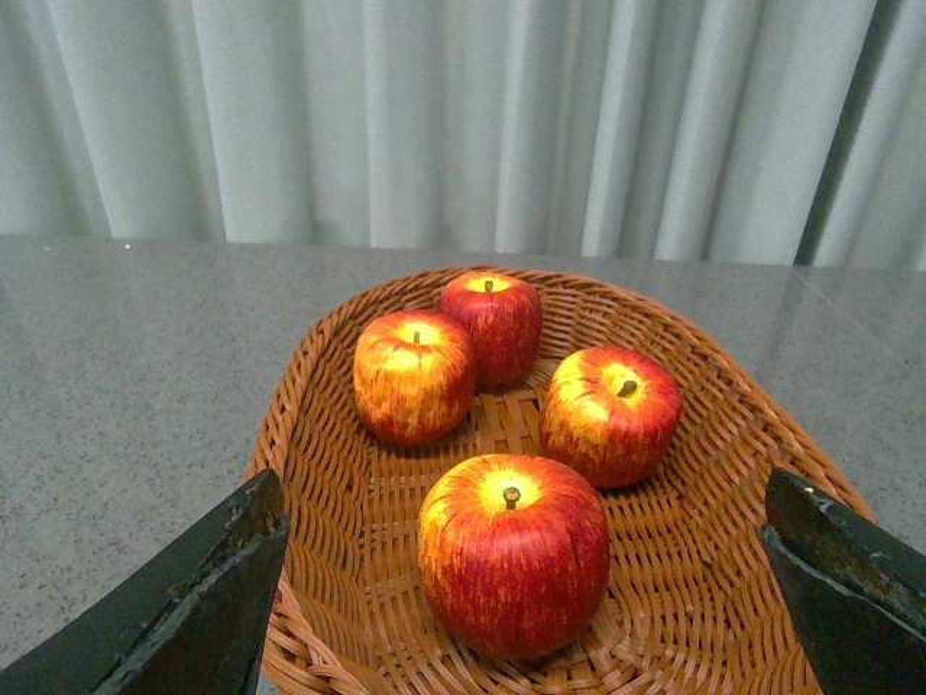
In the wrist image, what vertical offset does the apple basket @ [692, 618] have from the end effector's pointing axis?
142 millimeters down.

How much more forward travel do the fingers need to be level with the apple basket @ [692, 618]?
73 millimeters.

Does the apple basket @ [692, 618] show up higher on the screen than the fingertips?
No.

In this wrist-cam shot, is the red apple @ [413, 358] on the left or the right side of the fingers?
Left.

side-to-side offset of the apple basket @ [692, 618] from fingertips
86 millimeters to the right.

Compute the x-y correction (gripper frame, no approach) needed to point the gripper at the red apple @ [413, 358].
34 millimeters to the left, 79 millimeters down.

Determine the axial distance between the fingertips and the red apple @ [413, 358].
177 millimeters.

